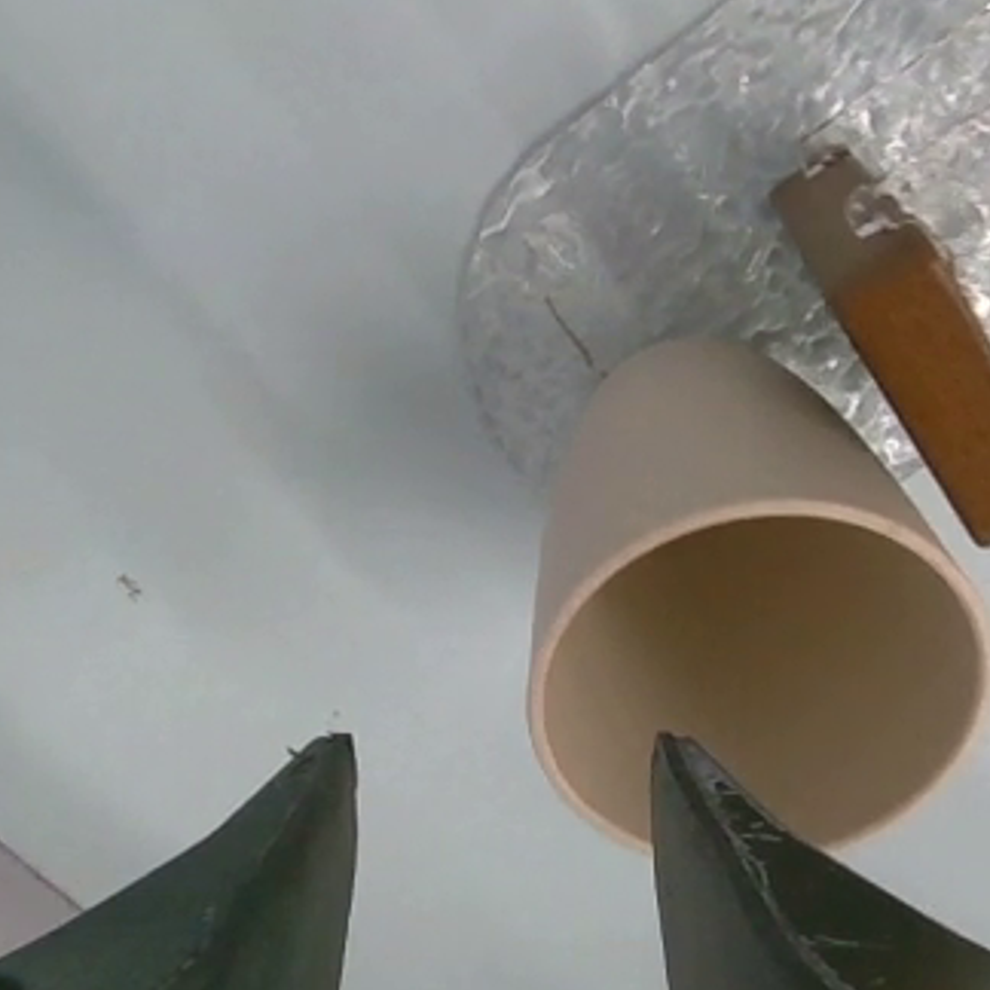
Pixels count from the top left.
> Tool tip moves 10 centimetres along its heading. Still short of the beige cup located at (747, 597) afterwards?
no
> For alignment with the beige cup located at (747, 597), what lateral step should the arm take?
5.4 centimetres to the right
